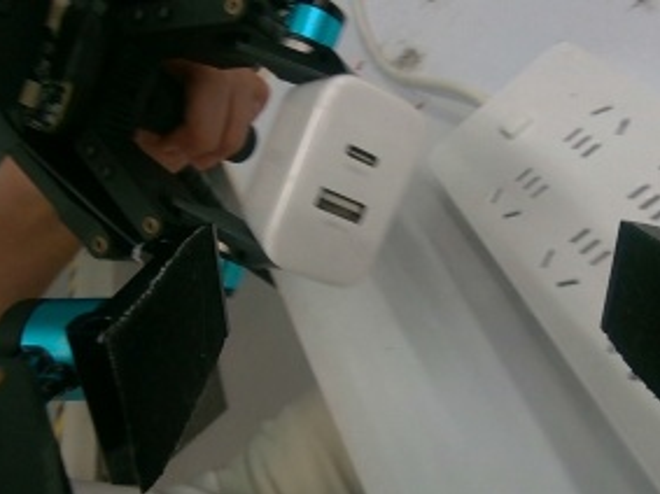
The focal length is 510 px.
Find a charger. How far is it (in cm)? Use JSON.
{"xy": [318, 199], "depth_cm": 14.2}
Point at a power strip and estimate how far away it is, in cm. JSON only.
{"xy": [577, 157], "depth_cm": 20.5}
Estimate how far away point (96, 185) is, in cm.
17.1
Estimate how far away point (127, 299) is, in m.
0.078
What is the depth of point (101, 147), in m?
0.164
